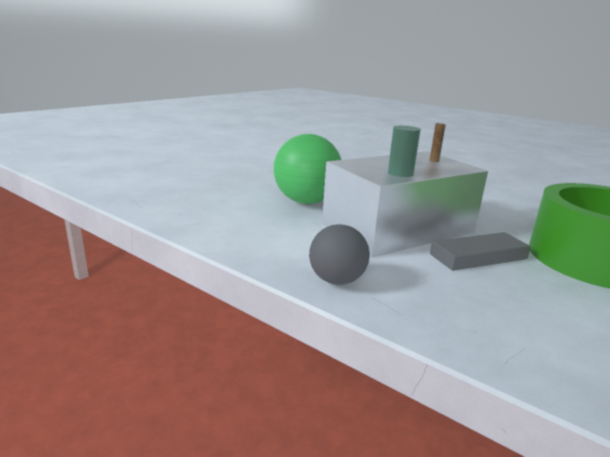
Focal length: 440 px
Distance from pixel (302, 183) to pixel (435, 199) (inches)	5
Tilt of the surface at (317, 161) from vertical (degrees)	28
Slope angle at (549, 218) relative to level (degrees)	90
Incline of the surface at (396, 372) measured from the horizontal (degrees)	90
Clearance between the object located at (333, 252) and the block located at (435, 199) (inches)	1
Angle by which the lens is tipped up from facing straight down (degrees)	67
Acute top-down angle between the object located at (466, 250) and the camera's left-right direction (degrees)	20
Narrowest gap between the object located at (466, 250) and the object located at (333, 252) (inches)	3
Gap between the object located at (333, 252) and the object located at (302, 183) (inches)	4
